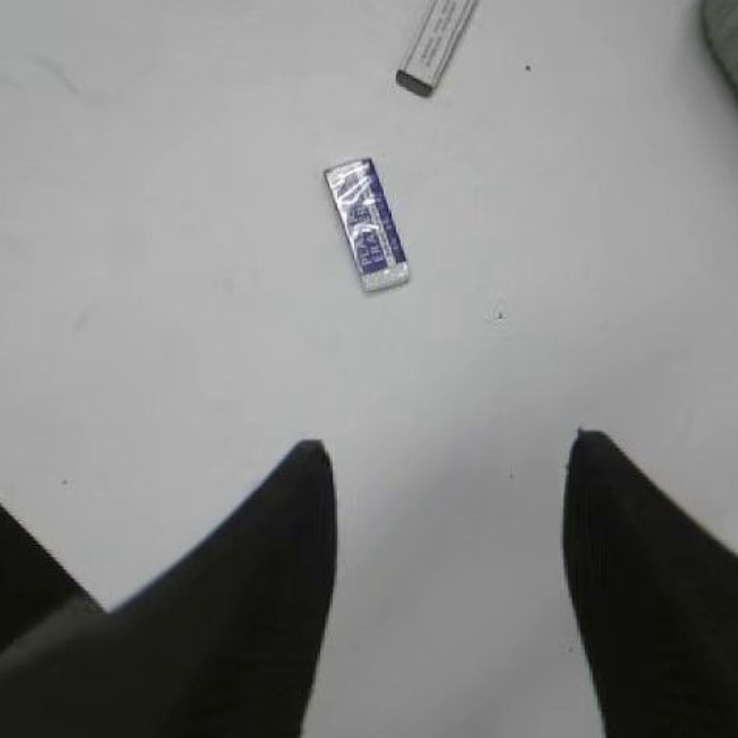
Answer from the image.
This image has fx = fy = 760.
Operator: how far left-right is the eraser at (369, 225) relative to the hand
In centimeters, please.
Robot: 3.0 centimeters left
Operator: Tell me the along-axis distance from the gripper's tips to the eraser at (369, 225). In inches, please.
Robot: approx. 7.3 inches
